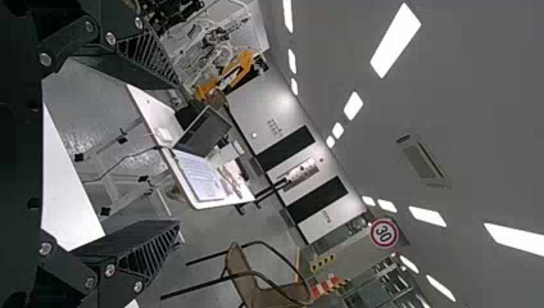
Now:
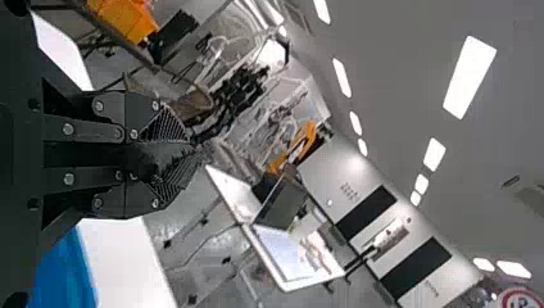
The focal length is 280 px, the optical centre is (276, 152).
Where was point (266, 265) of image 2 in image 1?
[181, 185]
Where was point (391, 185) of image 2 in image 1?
[313, 127]
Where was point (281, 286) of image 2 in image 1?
[193, 205]
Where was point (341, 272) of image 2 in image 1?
[252, 198]
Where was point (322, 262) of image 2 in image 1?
[235, 188]
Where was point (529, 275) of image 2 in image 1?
[395, 210]
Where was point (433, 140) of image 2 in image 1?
[354, 93]
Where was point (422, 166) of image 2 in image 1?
[342, 114]
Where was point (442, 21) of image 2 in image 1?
out of view
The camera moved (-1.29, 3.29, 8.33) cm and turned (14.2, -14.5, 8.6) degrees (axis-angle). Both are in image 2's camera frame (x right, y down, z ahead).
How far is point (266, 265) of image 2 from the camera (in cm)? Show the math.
In image 1: (181, 185)
Lens distortion: small
Corrected for the turn = (181, 185) rotated by (-14.2, 14.5, -8.6) degrees = (263, 265)
Shift in x = 263 − 266 = -3 px, too small to triangulate
Estimated depth ≈ 92.8 cm
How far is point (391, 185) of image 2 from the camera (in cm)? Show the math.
In image 1: (313, 127)
Lens distortion: small
Corrected for the turn = (313, 127) rotated by (-14.2, 14.5, -8.6) degrees = (391, 186)
Shift in y = 186 − 185 = 1 px, too small to triangulate
Estimated depth ≈ 869.1 cm
